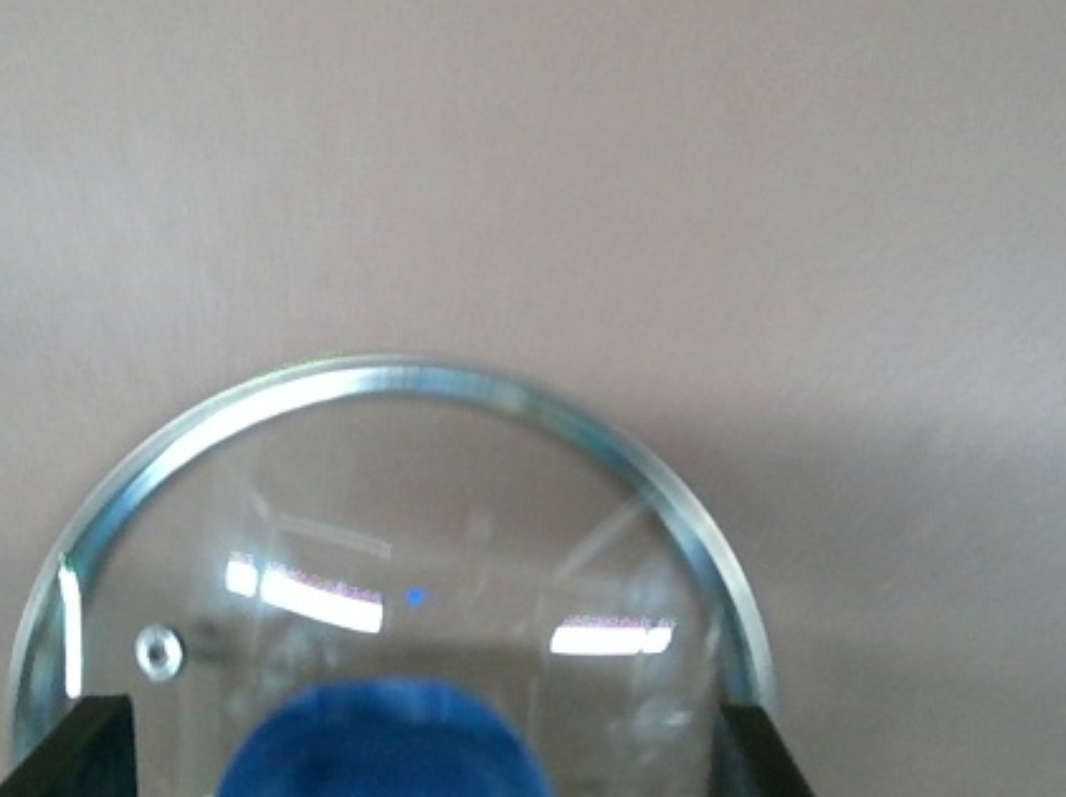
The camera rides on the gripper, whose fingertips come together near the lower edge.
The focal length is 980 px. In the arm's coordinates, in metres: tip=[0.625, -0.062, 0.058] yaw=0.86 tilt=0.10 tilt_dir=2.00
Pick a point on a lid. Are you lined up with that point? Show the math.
Lid: at (424, 633)
Spot straight below the gripper: (426, 732)
Error right in the image ≈ -0.001 m
Error up in the image ≈ 0.006 m
Image right, in the arm's axes = (cos(yaw), sin(yaw)) = (cos(0.86), sin(0.86)) = (0.652, 0.758)
Image up, in the arm's axes = (-sin(yaw), cos(yaw)) = (-0.758, 0.652)
Move = error right * image right + error up * image up = -0.001 * (0.652, 0.758) + 0.006 * (-0.758, 0.652) = (-0.005, 0.003) m
Goal = tip + move = (0.625, -0.062) + (-0.005, 0.003) = (0.620, -0.059) m
Length of the move = sqrt((-0.005)^2 + 0.003^2) = 0.006 m
Lined up (within 0.02 m)? 0.006 < 0.02, so yes
